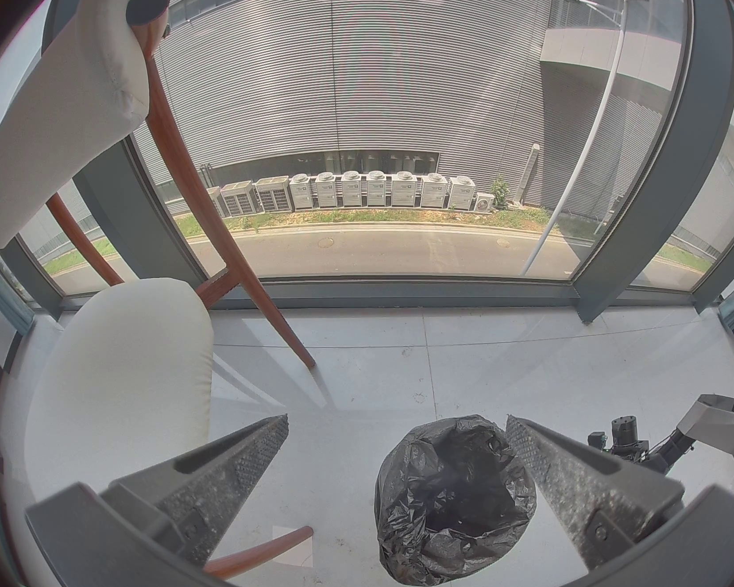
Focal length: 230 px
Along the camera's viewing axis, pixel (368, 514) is 0.370m out.
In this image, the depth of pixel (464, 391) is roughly 0.537m.
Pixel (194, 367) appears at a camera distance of 0.185m.
